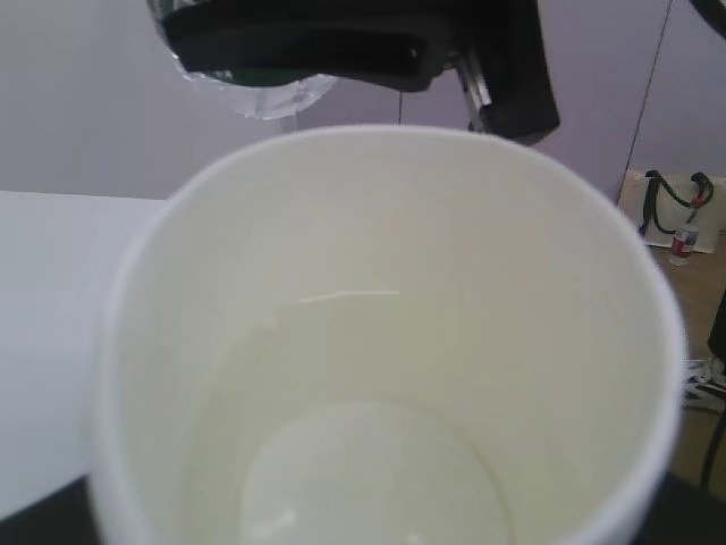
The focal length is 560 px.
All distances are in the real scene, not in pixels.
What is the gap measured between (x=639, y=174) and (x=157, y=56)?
1.675 m

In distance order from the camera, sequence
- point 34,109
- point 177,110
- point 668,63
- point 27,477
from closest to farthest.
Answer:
point 27,477 → point 34,109 → point 177,110 → point 668,63

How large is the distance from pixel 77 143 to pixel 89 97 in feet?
0.228

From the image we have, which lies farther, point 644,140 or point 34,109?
point 644,140

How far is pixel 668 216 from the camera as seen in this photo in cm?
202.2

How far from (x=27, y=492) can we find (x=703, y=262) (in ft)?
7.235

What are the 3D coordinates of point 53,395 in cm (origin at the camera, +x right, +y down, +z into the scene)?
(-16.1, 7.4, 29.4)

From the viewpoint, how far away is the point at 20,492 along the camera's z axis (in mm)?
242

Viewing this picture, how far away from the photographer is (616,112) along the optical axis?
6.101 feet

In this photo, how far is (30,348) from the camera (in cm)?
32.6

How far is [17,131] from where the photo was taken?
28.02 inches

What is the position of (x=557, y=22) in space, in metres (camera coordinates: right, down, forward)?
(0.593, -0.707, 1.718)

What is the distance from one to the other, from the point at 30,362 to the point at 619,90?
1.913 metres

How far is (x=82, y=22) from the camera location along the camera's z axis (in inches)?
30.59

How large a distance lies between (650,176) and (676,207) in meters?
0.155

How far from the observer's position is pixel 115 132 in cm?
87.4

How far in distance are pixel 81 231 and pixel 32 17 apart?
0.418 metres

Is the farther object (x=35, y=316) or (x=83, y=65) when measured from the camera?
(x=83, y=65)

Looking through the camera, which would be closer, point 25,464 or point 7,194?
point 25,464

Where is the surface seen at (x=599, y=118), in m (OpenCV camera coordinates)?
(0.785, -0.449, 1.867)

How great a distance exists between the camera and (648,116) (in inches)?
73.97

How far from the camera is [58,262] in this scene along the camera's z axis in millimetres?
408

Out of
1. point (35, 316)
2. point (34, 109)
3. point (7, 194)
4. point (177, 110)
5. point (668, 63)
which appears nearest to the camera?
point (35, 316)
